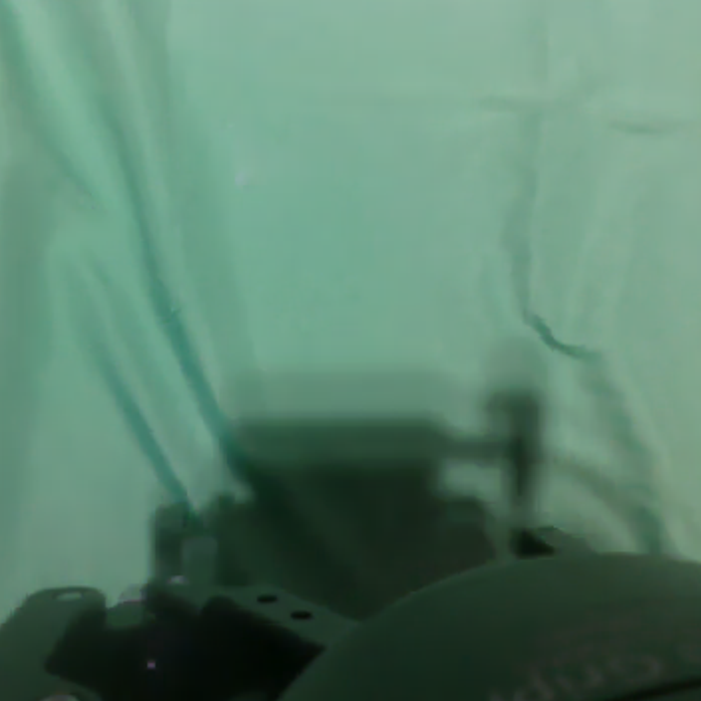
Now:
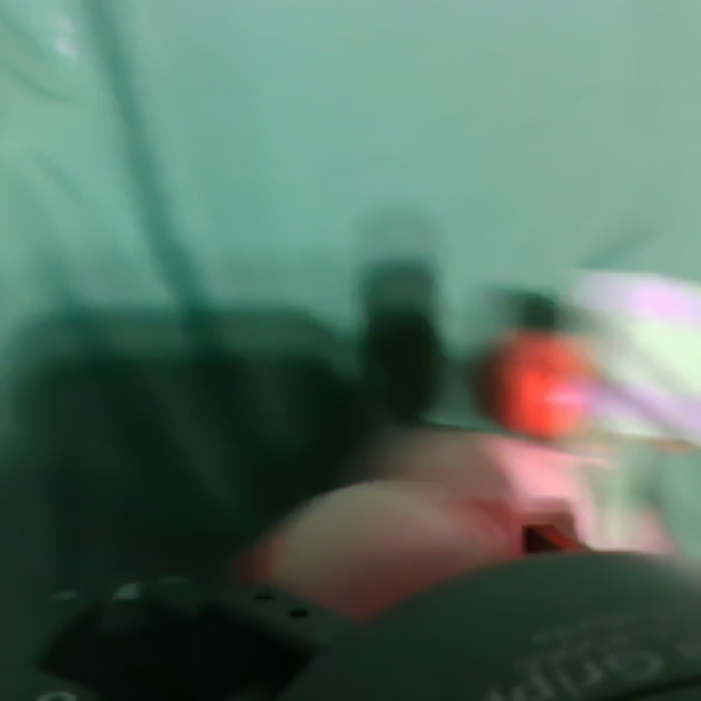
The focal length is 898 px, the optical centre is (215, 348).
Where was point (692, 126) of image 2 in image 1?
[551, 247]
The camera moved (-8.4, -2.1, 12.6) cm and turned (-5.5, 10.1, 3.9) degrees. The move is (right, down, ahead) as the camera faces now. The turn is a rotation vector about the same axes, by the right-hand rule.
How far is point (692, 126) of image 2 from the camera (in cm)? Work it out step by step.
Match in image 1: (551, 247)
Lens distortion: small
Corrected for the turn = (551, 247) rotated by (5.5, -10.1, -3.9) degrees = (374, 149)
Disparity in x = 374 - 692 = -318 px
Pixels from centre = 374 - 215 = 159 px
Depth = (focal length * move right - pixels from centre * move ahead) / disparity = (898 * (-8.4) - 159 * 12.6) / (-318) = (-7543.2 - 2003.4) / (-318) = -9546.6 / (-318) = 30.0 cm
